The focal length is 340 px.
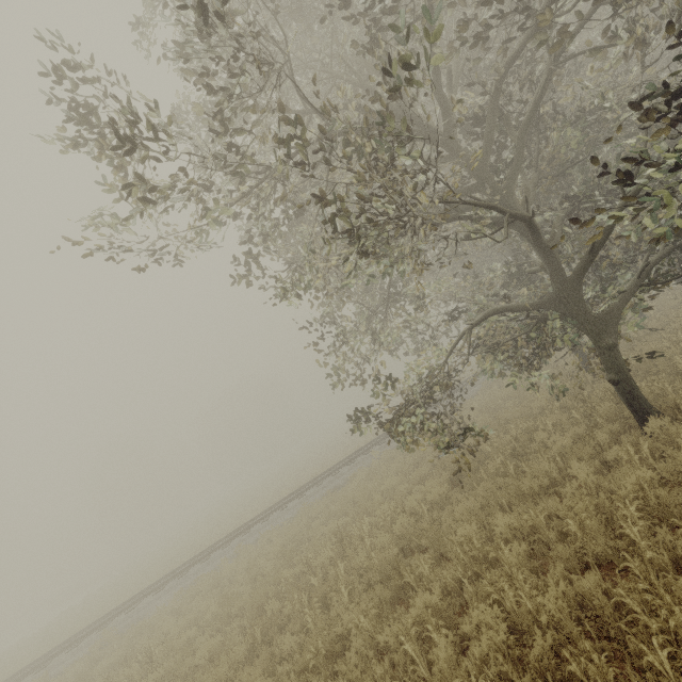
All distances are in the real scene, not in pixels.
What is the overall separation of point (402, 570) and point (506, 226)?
666 cm

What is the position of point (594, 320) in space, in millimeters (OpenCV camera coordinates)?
(5326, -437, 7176)

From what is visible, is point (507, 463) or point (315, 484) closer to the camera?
point (507, 463)

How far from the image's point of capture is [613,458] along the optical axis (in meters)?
6.76

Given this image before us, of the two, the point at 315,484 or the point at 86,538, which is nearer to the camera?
the point at 315,484

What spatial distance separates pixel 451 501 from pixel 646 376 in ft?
21.3

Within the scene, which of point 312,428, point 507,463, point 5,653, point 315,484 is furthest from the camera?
point 312,428

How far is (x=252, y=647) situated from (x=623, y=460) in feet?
28.3

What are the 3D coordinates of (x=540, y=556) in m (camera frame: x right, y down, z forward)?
(3.38, 3.65, 5.77)

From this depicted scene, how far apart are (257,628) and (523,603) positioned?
20.4 feet

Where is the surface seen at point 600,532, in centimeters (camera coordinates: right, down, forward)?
(375, 276, 492)

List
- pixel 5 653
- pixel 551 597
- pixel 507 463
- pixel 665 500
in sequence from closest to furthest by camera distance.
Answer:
pixel 551 597
pixel 665 500
pixel 507 463
pixel 5 653

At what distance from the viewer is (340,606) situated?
669cm

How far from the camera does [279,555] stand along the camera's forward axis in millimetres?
11625

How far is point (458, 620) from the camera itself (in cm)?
508

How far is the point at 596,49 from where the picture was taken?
5.41 metres

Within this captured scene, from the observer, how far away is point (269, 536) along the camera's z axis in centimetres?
1554

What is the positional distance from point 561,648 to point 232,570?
1322 centimetres

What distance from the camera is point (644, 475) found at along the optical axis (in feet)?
17.3

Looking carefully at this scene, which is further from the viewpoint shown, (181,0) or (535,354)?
(535,354)

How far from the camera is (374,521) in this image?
10117mm
